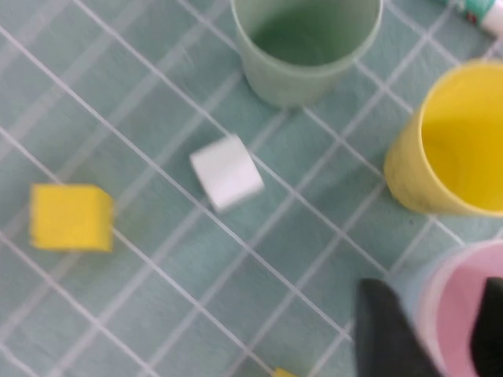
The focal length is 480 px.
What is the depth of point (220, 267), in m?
0.319
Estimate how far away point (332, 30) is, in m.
0.316
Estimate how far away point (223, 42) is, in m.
0.350
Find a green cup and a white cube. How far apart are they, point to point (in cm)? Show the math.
Green cup: pixel (297, 45), depth ≈ 34.9 cm
White cube: pixel (228, 174), depth ≈ 29.8 cm
Offset in the image plane ≈ 10.8 cm
Depth offset = 34.9 - 29.8 = 5.1 cm
Straight-line distance = sqrt(offset in the image plane^2 + depth offset^2) = sqrt(10.8^2 + 5.1^2) = 11.9 cm
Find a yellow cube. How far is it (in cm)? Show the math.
Pixel: (72, 216)
Edges: (71, 185), (71, 248)
Span in pixels = 248 - 185 = 63 px
Real span ≈ 3.7 cm
Depth = focal length * real span / span in pixels = 480 * 3.7 / 63 = 28.2 cm
